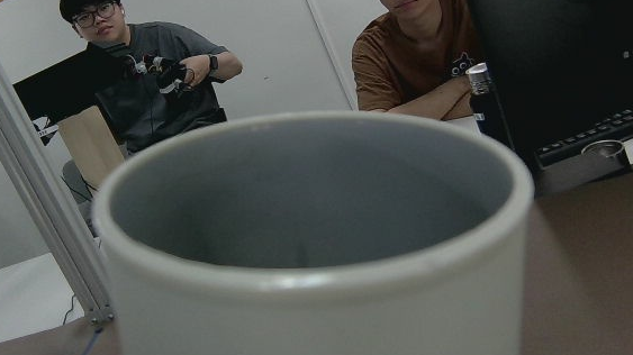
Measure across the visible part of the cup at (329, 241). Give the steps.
Physical span ≈ 7.4 cm
Opposite edges: (101, 241), (523, 241)
Apparent span = 523 - 101 = 422 px
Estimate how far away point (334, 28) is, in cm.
254.4
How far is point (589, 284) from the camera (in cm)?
47.5
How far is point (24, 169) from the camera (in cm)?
76.6
